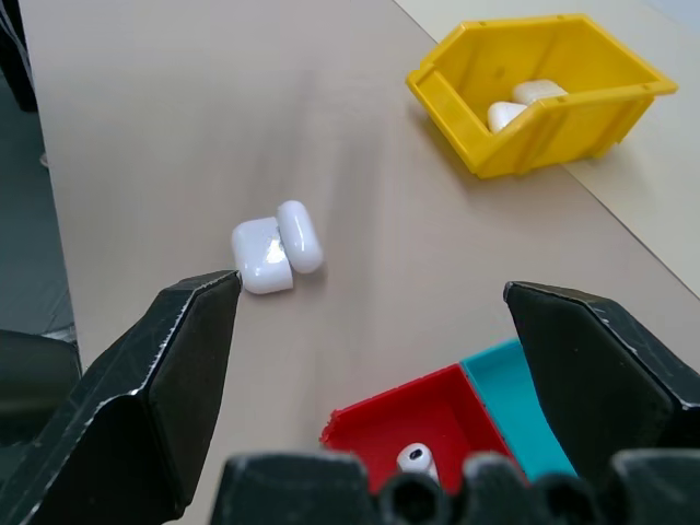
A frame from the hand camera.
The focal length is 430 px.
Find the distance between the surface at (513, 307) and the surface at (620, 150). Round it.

0.36 m

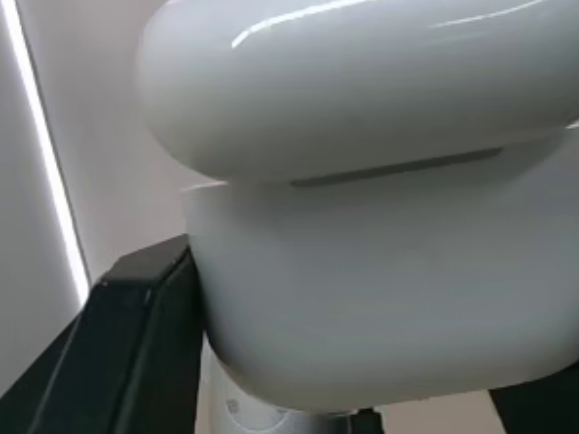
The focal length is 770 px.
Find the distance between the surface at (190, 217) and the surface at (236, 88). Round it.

0.02 m

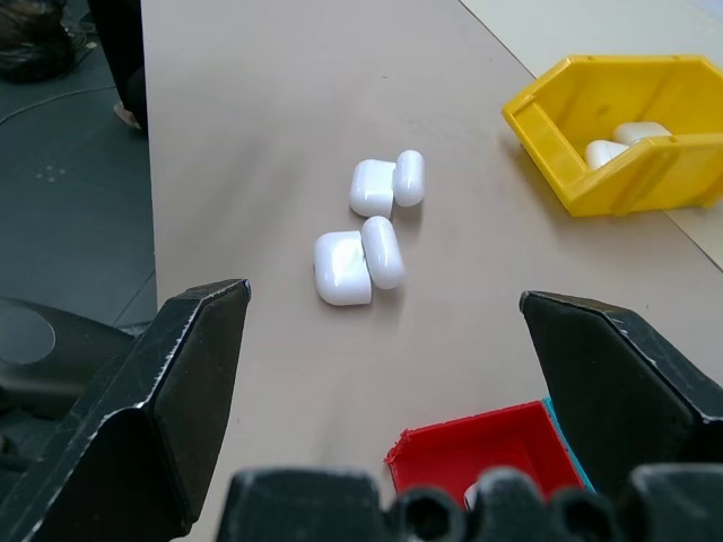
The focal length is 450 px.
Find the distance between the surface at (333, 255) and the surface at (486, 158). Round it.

0.17 m

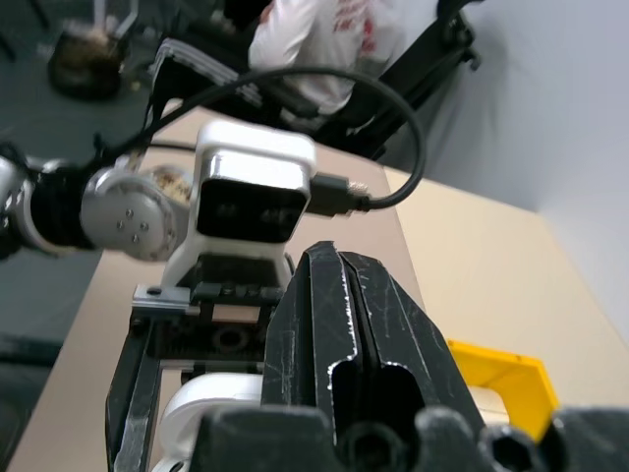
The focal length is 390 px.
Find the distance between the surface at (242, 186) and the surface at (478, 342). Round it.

0.47 m

